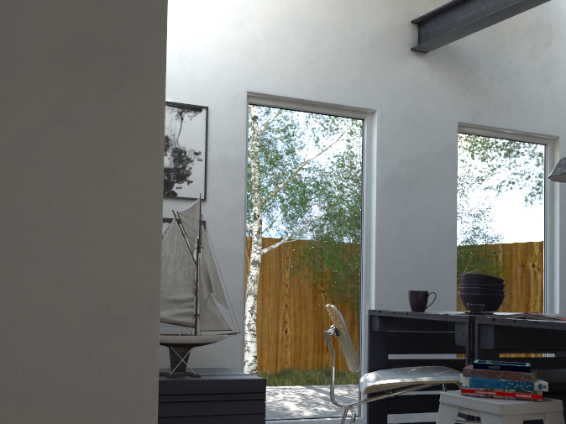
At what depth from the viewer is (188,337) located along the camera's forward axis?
12.5 feet

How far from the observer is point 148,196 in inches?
96.0

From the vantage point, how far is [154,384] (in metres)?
2.39

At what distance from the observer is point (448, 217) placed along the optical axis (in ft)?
17.7

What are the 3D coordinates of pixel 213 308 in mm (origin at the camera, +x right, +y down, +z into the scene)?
(-382, 526, 3959)

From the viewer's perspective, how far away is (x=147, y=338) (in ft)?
7.85

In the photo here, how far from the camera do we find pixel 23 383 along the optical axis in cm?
219

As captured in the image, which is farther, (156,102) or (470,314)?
(470,314)

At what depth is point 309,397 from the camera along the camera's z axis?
4.82 meters

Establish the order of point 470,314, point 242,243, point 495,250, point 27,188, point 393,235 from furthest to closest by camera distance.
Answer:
1. point 495,250
2. point 393,235
3. point 242,243
4. point 470,314
5. point 27,188

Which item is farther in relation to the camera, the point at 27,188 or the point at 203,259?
the point at 203,259

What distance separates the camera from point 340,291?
501cm

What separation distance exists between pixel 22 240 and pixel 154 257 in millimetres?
442

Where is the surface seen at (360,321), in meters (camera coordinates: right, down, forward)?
(0.51, 0.75, 5.06)

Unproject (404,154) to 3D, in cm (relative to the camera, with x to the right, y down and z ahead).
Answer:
(83, -39, 524)

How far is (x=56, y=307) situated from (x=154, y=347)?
353mm

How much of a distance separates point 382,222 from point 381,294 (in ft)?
1.59

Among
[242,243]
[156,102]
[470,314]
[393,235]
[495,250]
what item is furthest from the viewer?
[495,250]

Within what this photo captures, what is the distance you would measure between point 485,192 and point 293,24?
193 centimetres

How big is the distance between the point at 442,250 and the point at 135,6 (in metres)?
3.41

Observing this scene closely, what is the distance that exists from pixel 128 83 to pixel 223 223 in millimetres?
2157

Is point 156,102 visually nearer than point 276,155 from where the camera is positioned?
Yes

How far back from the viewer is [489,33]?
570 centimetres
